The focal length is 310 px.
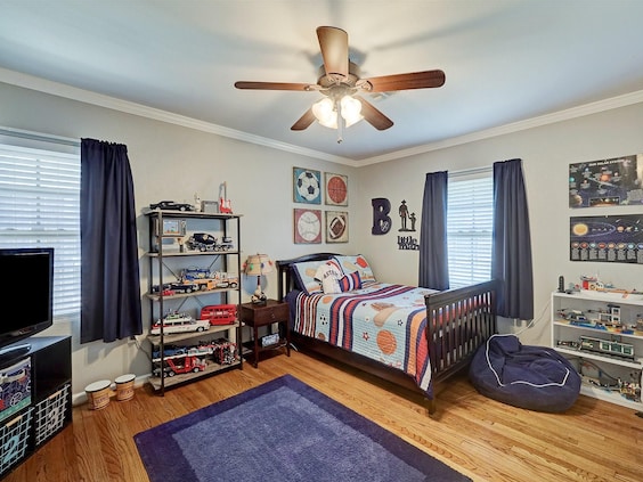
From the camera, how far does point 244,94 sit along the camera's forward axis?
100 inches

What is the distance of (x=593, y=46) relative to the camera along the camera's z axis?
6.19 feet

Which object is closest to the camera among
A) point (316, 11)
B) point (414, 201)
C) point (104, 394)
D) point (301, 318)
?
point (316, 11)

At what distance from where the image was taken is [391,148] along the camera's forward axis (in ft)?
13.6

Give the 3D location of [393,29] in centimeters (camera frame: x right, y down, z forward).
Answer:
(42, -122, 175)

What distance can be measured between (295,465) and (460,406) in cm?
141

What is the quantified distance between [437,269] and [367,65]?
8.41 ft

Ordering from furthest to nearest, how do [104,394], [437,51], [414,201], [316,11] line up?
[414,201] > [104,394] > [437,51] > [316,11]

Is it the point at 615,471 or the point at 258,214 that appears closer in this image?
the point at 615,471

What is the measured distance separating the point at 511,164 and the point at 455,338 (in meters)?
1.94

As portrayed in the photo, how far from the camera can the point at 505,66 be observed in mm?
2138

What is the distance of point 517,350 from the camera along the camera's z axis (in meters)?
2.85

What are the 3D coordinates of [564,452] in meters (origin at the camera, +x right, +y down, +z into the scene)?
(1.52, 1.32, 1.87)

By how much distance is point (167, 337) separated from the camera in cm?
277

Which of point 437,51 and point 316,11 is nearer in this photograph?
point 316,11

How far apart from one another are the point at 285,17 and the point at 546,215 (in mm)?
2970

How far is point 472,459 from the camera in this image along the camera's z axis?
1.84 metres

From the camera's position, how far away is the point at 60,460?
75.0 inches

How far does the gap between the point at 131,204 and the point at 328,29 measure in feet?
7.37

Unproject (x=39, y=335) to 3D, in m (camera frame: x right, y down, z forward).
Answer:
(-2.20, 0.74, 2.44)

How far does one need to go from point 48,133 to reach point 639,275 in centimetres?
498

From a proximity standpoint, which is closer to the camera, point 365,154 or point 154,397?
point 154,397

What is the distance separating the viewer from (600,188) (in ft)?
8.90
